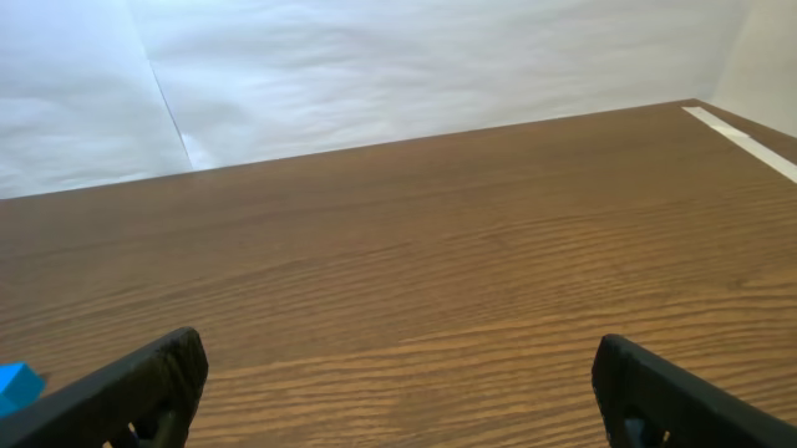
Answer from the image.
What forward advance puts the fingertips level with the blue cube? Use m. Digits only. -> 0.093
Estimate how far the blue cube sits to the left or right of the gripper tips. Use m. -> 0.275 left
